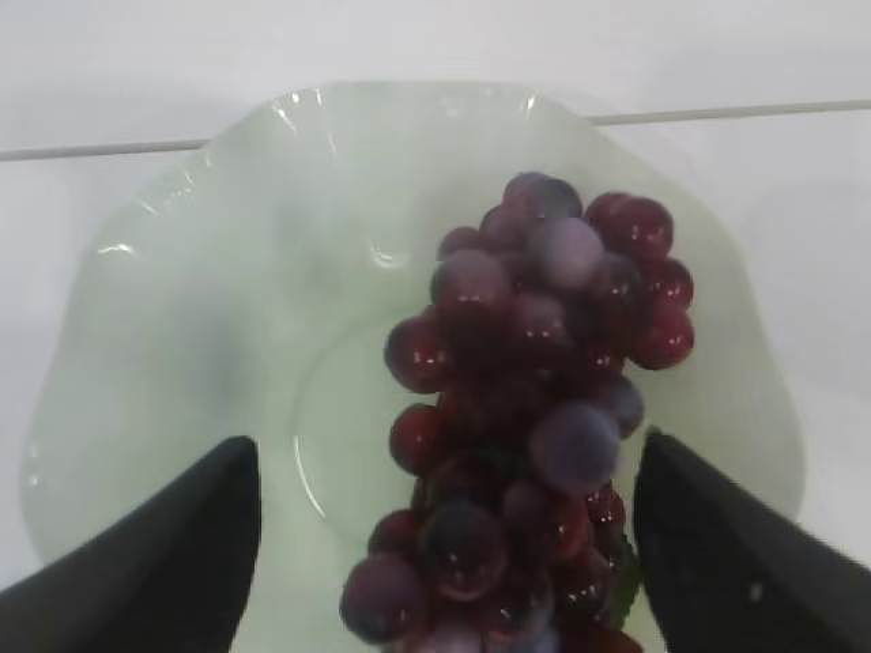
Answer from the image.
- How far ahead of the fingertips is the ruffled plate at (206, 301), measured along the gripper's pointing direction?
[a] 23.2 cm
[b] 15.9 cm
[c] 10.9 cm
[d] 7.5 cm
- [c]
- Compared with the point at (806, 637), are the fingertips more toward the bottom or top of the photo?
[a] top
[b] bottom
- [a]
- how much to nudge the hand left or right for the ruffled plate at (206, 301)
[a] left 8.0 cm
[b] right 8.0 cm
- [a]
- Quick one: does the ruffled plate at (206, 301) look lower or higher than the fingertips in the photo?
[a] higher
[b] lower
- [a]
